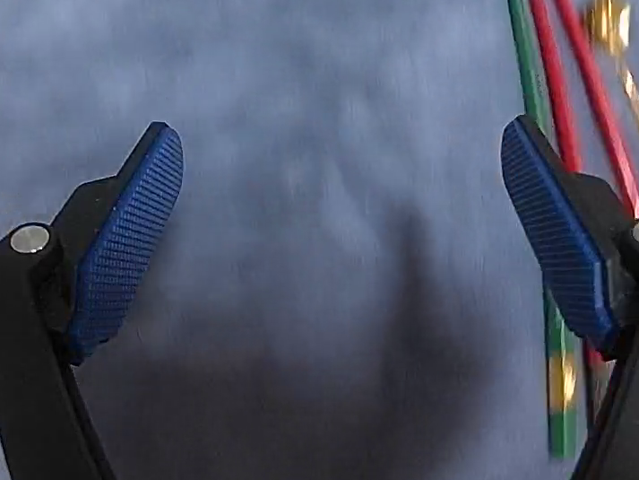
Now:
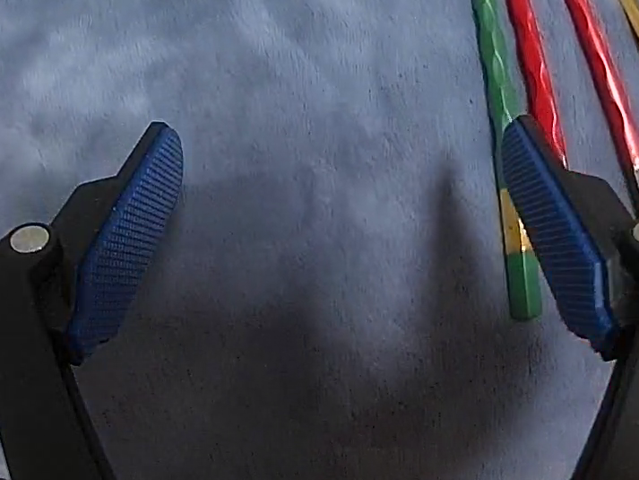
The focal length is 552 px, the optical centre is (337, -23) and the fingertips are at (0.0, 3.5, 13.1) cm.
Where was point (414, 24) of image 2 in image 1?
[482, 206]
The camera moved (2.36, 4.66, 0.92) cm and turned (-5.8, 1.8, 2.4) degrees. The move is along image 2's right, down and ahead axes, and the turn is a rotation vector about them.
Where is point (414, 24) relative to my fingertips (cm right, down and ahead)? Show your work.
In image 1: (482, 206)
Lens distortion: too large to triangulate
Depth: about 17.0 cm
Right of the camera = (x - centre x) * depth / focal length = (414 - 337) * 17.0 / 552 = 2.4 cm
Down from the camera = (y - centre y) * depth / focal length = (24 - (-23)) * 17.0 / 552 = 1.4 cm
From the fingertips = (right, down, depth) - fingertips = (2.4, 1.4, 17.0) - (0.0, 3.5, 13.1) = (2.4, -2.1, 3.9) cm
Between the fingers? no
